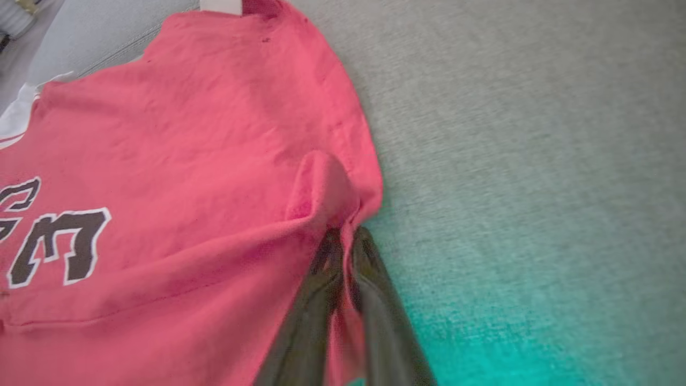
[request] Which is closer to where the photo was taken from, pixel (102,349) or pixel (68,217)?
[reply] pixel (102,349)
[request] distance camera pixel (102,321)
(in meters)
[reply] 0.113
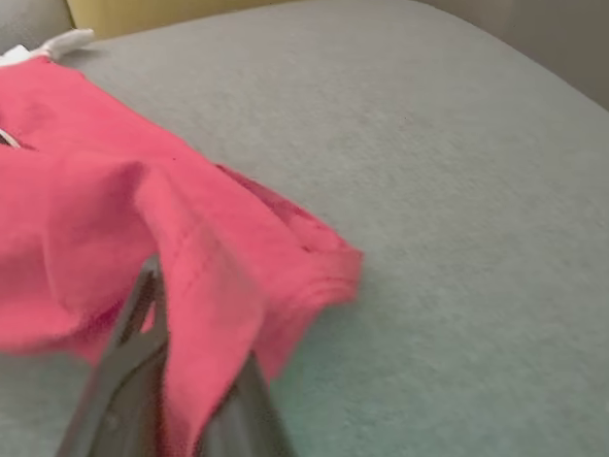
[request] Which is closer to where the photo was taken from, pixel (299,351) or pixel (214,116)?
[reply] pixel (299,351)
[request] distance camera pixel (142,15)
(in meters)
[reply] 0.464
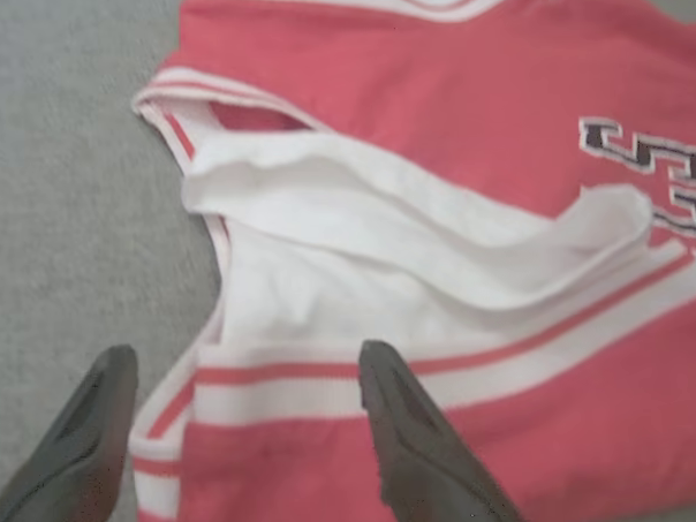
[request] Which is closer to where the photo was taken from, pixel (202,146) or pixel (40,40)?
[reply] pixel (202,146)
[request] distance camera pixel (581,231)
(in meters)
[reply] 0.160
